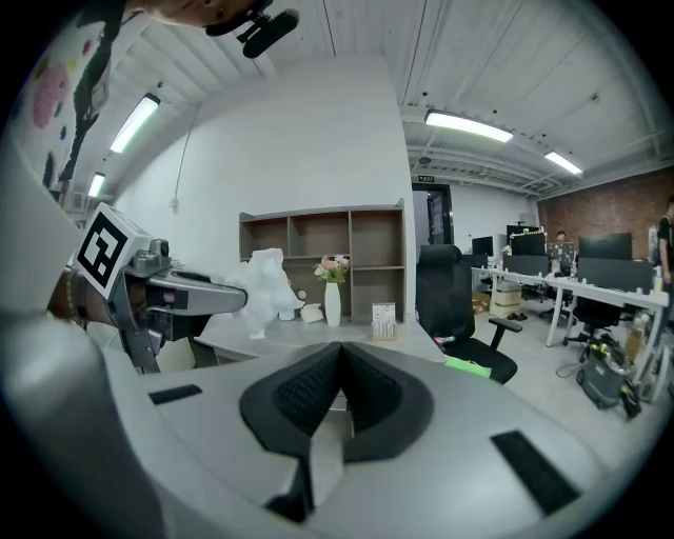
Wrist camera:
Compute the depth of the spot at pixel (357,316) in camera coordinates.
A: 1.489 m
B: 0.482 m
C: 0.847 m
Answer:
C
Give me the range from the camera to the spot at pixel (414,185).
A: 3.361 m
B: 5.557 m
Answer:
A
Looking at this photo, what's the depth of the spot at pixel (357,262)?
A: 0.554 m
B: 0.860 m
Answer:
B
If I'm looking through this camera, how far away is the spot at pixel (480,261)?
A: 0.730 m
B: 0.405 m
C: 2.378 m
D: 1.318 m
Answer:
C
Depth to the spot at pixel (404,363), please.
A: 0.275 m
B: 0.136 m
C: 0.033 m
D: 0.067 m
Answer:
D
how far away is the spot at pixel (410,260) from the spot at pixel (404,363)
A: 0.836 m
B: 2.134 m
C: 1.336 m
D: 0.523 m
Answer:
A
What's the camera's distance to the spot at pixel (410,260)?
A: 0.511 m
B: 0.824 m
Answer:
B
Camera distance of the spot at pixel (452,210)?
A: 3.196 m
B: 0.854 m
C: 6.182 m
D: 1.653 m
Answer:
A
